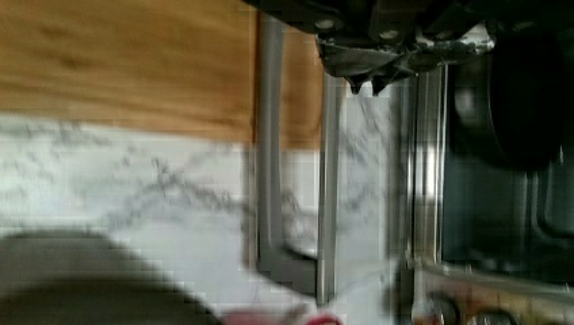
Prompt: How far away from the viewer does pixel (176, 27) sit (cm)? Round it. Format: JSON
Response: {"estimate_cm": 29}

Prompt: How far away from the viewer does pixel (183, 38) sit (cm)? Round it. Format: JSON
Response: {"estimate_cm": 29}

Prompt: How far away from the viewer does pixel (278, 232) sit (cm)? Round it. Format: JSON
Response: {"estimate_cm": 32}

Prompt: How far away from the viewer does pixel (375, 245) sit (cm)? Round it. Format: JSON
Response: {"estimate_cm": 44}

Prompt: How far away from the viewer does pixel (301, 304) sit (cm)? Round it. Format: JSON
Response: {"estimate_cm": 38}

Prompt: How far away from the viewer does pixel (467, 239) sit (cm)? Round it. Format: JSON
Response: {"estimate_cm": 47}

